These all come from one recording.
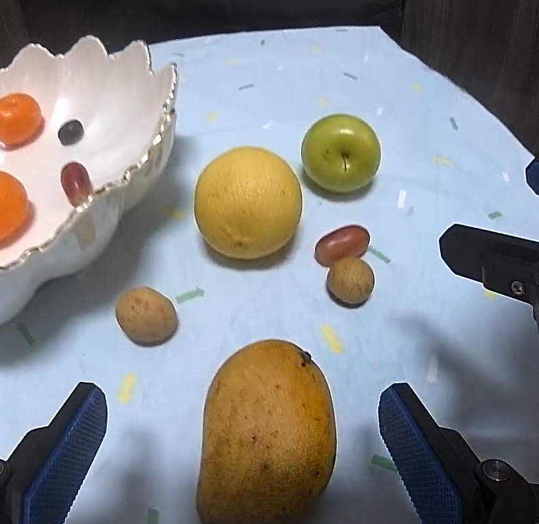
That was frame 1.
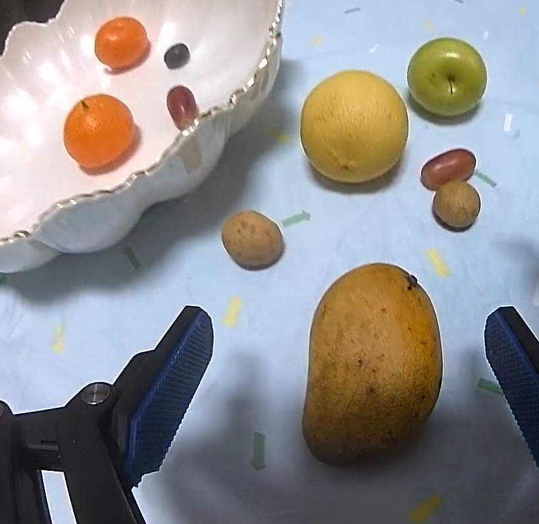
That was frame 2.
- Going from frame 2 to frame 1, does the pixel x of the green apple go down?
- Yes.
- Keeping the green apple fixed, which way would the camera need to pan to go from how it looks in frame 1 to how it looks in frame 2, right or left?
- Left.
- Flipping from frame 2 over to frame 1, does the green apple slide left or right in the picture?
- Left.
